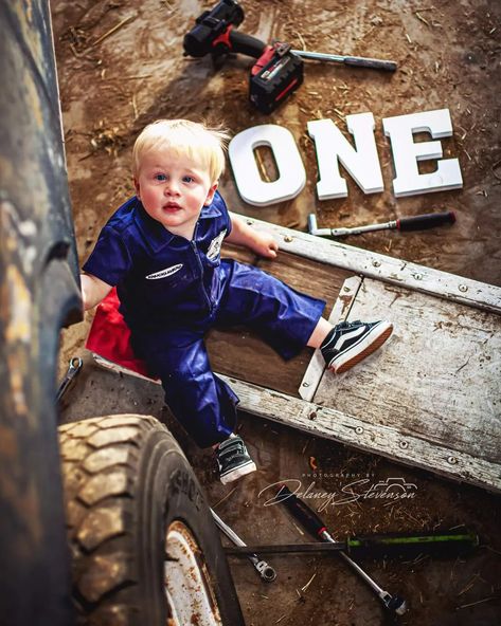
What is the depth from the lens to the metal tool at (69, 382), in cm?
301.4
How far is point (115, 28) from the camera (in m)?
3.76
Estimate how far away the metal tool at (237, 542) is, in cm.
275.0
